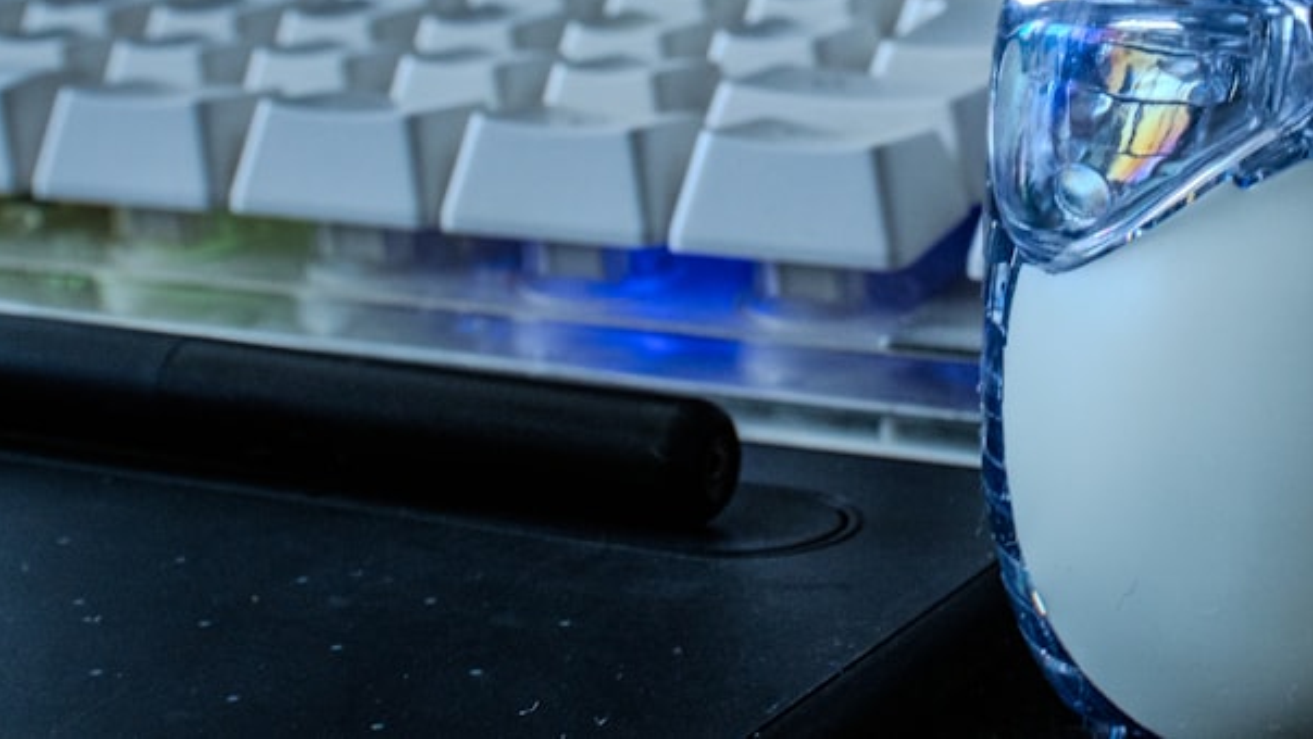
real length of the white keycap at pixel (818, 196)?
Answer:
Roughly 20 mm.
